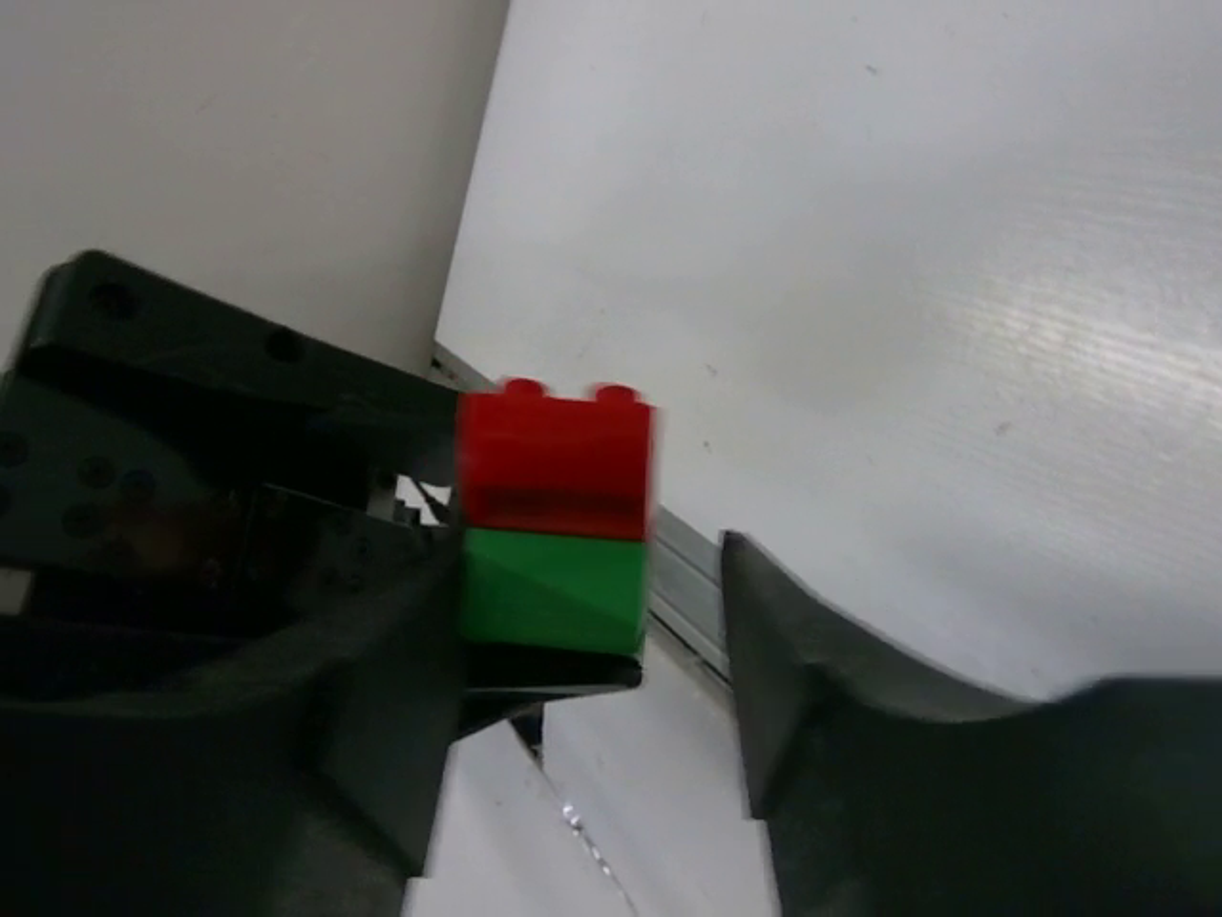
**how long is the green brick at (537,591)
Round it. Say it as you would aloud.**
Three centimetres

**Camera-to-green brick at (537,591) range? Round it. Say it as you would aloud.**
Thirteen centimetres

